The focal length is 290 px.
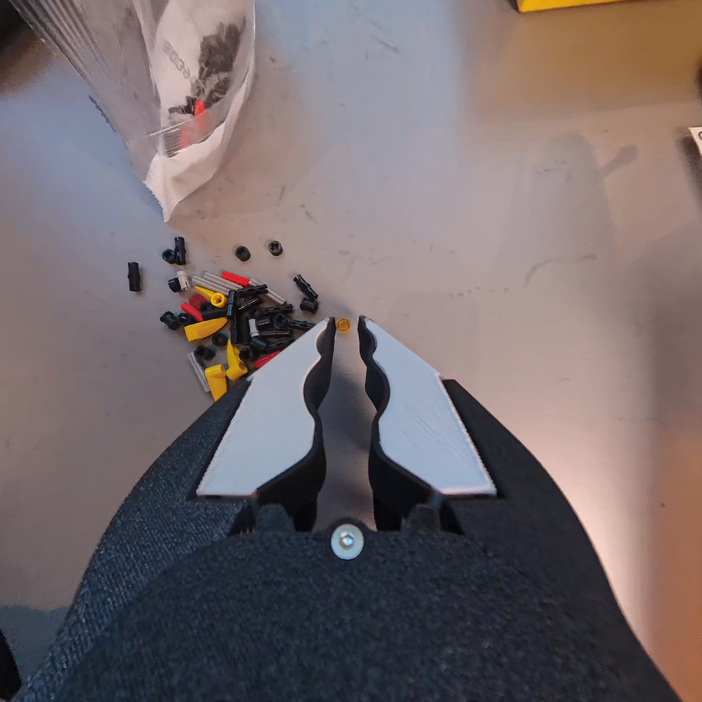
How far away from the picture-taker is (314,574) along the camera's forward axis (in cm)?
4.7

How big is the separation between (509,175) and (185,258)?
19.4 centimetres

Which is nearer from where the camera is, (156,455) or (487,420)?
(487,420)

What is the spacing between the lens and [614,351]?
0.156 m

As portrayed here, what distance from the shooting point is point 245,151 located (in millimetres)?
180

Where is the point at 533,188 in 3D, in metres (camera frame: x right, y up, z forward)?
(0.106, 0.094, 0.171)

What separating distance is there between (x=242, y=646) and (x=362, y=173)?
20.1cm

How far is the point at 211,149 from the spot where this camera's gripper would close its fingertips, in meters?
0.121

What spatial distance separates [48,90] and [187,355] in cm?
20.1

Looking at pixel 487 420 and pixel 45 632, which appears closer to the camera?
pixel 487 420

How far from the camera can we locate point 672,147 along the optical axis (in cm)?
17.2

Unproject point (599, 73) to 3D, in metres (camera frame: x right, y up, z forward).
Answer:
(0.152, 0.170, 0.181)

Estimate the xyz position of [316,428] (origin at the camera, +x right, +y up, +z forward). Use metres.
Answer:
(-0.009, -0.021, 0.078)

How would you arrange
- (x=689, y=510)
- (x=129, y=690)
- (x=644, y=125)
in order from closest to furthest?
1. (x=129, y=690)
2. (x=689, y=510)
3. (x=644, y=125)

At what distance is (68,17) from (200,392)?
0.138 meters

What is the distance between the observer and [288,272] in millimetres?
168

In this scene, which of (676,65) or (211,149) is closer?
(211,149)

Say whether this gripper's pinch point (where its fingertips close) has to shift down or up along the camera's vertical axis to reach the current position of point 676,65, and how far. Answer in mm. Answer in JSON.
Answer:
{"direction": "up", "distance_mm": 159}

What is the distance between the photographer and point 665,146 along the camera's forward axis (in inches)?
6.77

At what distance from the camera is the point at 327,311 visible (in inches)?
6.46

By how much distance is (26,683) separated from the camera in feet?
0.460

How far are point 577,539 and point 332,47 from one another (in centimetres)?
27.2

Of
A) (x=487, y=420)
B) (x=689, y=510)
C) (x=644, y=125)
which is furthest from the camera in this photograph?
(x=644, y=125)

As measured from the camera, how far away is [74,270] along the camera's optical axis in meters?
0.171

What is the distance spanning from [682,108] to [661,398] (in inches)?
6.87

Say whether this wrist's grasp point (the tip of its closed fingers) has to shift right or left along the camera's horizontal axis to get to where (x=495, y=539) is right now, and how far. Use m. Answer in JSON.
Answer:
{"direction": "right", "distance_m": 0.027}

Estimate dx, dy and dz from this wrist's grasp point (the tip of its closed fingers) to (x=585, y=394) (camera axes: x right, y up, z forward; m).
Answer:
(0.122, -0.037, 0.001)
